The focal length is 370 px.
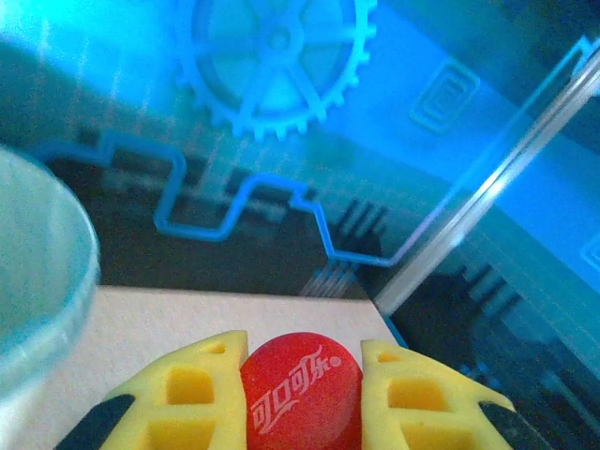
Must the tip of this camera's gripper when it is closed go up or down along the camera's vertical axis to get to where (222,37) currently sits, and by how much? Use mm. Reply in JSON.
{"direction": "up", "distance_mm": 266}

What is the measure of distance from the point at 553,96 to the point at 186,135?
29.09 inches

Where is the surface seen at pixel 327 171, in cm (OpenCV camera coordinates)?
(5.0, -9.6, 65.6)

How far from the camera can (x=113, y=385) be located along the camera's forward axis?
51.9 centimetres

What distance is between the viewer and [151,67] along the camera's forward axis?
0.442 m

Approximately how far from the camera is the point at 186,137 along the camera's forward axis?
1.698ft

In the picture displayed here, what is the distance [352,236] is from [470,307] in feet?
1.078

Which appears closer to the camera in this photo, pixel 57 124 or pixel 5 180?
pixel 5 180

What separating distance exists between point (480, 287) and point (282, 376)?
2.882 feet

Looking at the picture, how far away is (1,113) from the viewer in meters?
0.415

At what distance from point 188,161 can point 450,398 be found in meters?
0.533

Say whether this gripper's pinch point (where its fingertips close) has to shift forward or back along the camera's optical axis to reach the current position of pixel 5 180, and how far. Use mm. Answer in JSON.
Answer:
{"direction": "forward", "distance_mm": 250}

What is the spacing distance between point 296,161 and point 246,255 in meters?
0.219

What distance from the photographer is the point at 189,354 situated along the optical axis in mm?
75

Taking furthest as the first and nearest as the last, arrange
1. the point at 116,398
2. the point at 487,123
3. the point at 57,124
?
the point at 487,123 → the point at 57,124 → the point at 116,398

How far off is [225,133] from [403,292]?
67.5cm

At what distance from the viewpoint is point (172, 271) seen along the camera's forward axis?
674 mm

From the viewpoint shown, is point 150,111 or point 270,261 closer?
point 150,111

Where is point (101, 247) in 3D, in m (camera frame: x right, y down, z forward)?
(-0.318, 0.038, 0.582)

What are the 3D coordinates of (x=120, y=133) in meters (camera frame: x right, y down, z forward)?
(-0.238, -0.120, 0.480)

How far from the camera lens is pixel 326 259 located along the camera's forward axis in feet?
2.708

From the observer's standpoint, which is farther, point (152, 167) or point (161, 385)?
point (152, 167)

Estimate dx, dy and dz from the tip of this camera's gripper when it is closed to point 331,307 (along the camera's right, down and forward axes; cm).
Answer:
(7.8, 17.5, 82.2)

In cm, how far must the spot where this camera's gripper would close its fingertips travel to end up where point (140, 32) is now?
45.0

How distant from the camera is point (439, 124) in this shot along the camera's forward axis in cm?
68.0

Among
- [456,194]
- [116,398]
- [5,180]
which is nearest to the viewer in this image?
[116,398]

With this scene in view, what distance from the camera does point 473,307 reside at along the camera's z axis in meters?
0.840
